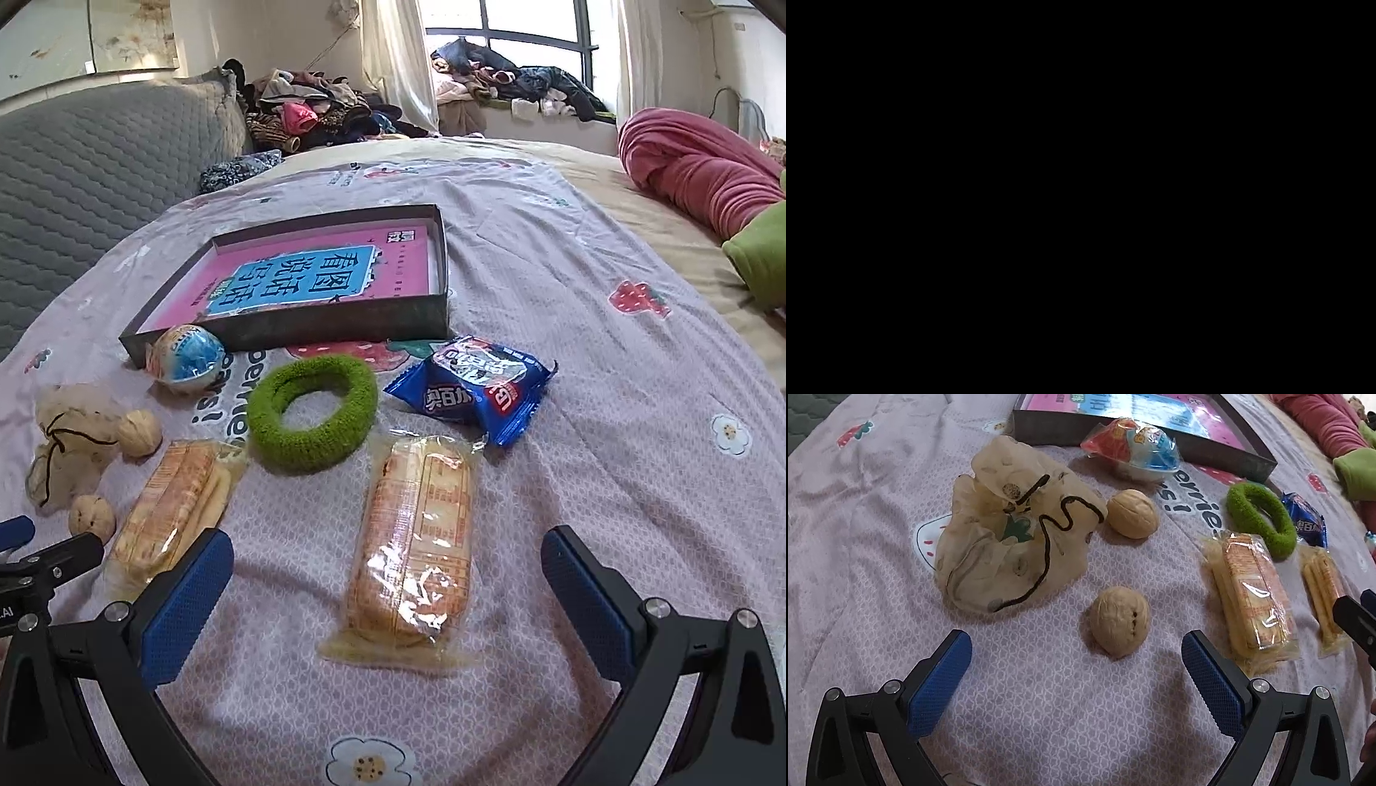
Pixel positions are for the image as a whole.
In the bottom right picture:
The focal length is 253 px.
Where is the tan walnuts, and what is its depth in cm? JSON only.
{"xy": [1120, 626], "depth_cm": 10.9}
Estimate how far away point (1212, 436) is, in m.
0.270
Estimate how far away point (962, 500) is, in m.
0.124
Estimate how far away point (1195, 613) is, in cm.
12.9
